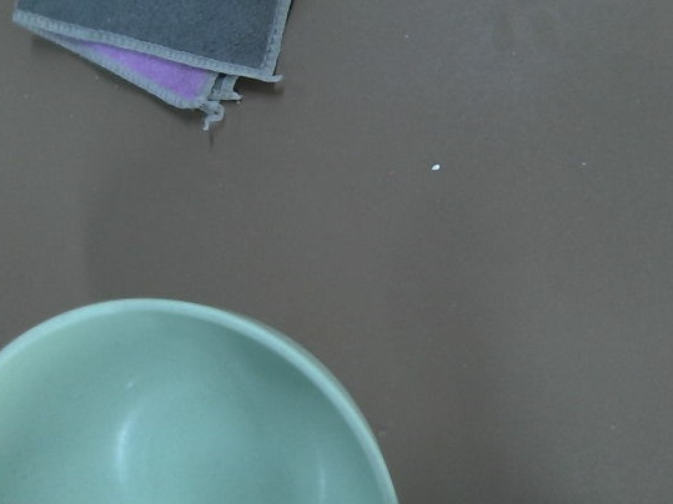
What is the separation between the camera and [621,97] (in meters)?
0.24

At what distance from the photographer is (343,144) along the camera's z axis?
10.40 inches

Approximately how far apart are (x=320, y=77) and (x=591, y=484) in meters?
0.22

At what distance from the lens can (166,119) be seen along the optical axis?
28.1 cm

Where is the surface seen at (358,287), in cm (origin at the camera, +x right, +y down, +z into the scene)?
(1.0, 1.6, 26.4)

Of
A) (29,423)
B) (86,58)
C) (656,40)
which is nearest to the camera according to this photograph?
(29,423)

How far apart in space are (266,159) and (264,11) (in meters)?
0.07

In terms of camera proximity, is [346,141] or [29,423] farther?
[346,141]

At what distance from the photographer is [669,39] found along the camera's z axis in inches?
9.27

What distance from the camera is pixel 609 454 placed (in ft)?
0.81

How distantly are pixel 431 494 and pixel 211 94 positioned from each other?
0.688 feet

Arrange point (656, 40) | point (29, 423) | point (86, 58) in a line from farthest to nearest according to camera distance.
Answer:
point (86, 58) → point (656, 40) → point (29, 423)

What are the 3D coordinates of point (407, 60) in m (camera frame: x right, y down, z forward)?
(0.032, -0.086, 0.257)

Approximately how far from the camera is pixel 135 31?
27.3cm

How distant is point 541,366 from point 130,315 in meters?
0.17

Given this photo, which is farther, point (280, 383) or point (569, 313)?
point (569, 313)

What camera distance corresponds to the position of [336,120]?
264 millimetres

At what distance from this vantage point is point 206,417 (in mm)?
199

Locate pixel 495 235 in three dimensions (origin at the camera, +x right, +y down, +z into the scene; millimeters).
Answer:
(70, -7, 252)

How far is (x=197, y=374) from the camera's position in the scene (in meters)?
0.20

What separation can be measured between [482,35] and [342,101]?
68 mm

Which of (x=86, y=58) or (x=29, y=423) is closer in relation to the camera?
(x=29, y=423)

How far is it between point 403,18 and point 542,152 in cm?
8.6
